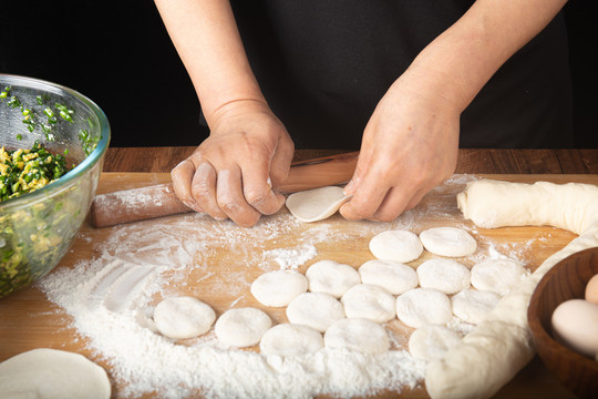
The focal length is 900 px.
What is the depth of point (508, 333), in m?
0.716
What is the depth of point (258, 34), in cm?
101.9
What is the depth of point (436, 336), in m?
0.747
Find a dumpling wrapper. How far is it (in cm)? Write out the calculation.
Position in the image: (317, 203)
Edges: (288, 208), (351, 195)
Apparent size = √((351 − 288)² + (208 − 195)²) = 64 px
True size ≈ 6.5 cm
Depth = focal length × true size ÷ apparent size = 900 × 6.5 ÷ 64 = 91.4 cm
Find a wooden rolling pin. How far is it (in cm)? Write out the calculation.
Position in the image: (172, 205)
Edges: (90, 214), (356, 163)
Apparent size = √((356 − 90)² + (214 − 163)²) = 271 px
True size ≈ 26.5 cm
Depth = focal length × true size ÷ apparent size = 900 × 26.5 ÷ 271 = 88.0 cm
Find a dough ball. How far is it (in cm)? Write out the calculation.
Position in the image: (290, 340)
Edges: (259, 343), (322, 339)
Apparent size = √((322 − 259)² + (343 − 339)²) = 63 px
True size ≈ 5.3 cm
Depth = focal length × true size ÷ apparent size = 900 × 5.3 ÷ 63 = 75.7 cm
